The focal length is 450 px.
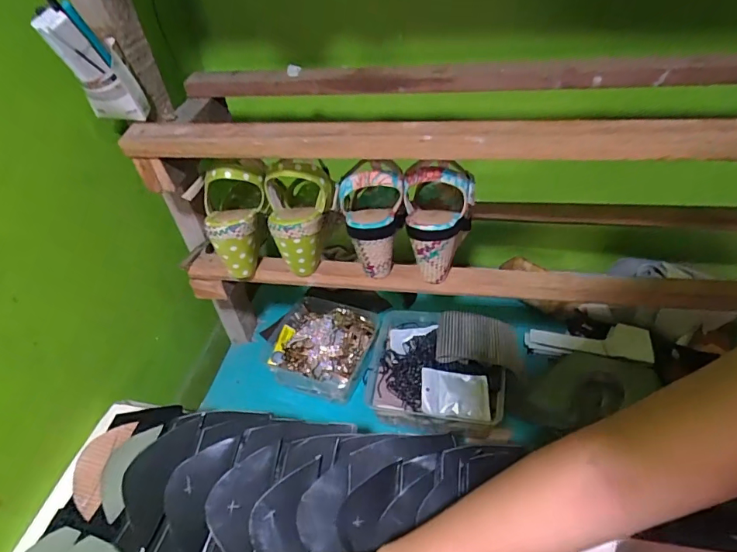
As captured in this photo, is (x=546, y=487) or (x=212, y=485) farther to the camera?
(x=212, y=485)

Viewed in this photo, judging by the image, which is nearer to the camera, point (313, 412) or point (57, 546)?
point (57, 546)

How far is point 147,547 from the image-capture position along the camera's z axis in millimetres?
469

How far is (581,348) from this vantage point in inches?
28.79

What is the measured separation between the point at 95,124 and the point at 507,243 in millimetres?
709

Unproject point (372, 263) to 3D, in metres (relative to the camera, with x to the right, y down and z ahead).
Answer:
(0.005, -0.016, 0.557)

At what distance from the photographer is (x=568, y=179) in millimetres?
616

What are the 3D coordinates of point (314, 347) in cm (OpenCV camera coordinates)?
(-8.7, 11.6, 73.2)

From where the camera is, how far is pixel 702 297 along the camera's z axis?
524 millimetres

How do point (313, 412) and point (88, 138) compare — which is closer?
point (88, 138)

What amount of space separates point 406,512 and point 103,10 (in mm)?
614

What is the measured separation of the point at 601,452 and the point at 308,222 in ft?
1.236

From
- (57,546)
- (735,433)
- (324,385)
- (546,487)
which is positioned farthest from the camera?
(324,385)

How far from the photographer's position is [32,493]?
50.6 cm

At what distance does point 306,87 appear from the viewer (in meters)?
0.594

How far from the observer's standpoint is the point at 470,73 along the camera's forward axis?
545 millimetres

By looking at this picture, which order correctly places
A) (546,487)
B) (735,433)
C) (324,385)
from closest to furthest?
1. (735,433)
2. (546,487)
3. (324,385)

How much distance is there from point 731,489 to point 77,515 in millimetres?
601

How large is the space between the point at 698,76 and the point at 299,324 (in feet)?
2.140

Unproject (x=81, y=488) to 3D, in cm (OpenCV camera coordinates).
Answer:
(-32.9, 24.3, 52.1)

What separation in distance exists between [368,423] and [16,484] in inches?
17.02

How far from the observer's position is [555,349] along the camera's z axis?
0.743m

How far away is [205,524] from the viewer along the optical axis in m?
0.476
